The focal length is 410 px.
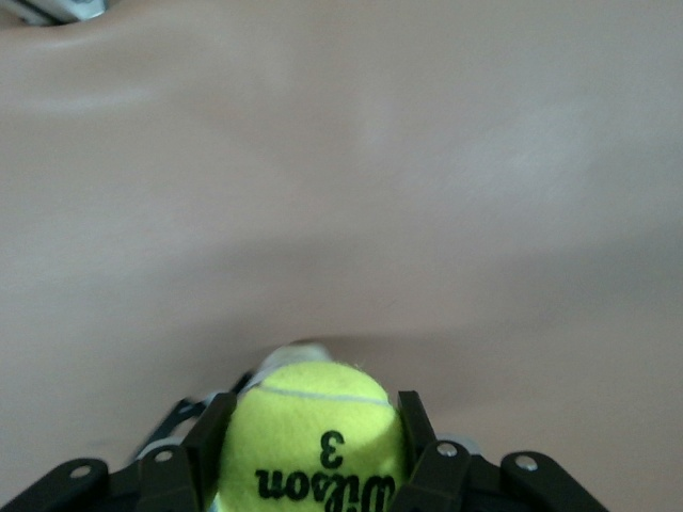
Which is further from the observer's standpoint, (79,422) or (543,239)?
(79,422)

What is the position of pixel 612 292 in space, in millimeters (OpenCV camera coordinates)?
(243, 32, 371)

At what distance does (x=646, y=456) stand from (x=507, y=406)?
13.8cm

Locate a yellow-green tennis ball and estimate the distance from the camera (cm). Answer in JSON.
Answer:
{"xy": [317, 437], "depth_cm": 12.0}

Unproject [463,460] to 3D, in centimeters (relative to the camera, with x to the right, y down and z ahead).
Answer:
(3.1, 5.3, 10.8)

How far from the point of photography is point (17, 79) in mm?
389

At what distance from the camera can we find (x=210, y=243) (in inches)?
15.44

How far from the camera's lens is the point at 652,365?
0.376 meters

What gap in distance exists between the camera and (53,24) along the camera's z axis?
382 millimetres

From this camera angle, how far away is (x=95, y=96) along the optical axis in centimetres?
38.5

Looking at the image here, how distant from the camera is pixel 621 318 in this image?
373 millimetres

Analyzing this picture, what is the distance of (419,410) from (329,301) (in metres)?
0.255

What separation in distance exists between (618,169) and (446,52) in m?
0.182

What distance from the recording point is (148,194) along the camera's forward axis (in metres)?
0.391

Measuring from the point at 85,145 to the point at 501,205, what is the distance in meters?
0.392

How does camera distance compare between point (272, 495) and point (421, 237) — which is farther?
point (421, 237)

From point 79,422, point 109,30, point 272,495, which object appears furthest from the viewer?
point 79,422

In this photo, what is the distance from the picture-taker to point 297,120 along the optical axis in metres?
0.374
